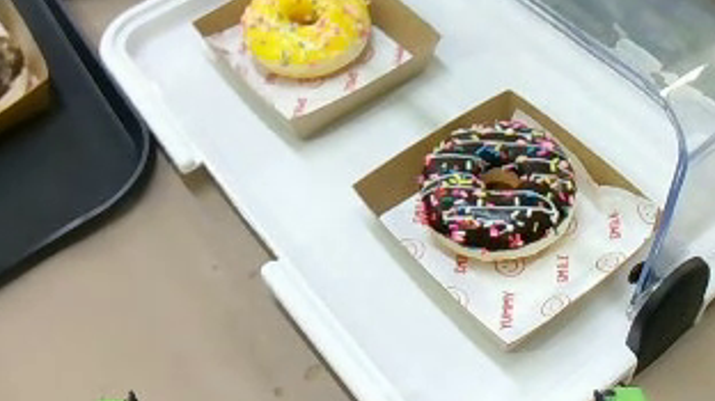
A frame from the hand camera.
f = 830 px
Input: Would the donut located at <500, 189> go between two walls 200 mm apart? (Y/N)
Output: Y
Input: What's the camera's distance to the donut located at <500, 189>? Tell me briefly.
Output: 477 mm or so.
